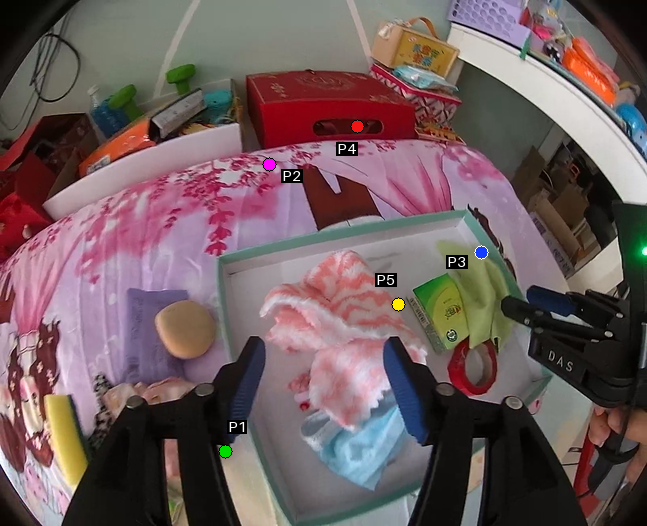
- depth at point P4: 42 cm.
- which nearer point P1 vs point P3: Point P1.
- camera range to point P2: 31 cm.
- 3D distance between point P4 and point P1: 53 cm.
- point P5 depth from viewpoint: 23 cm.
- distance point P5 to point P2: 24 cm.
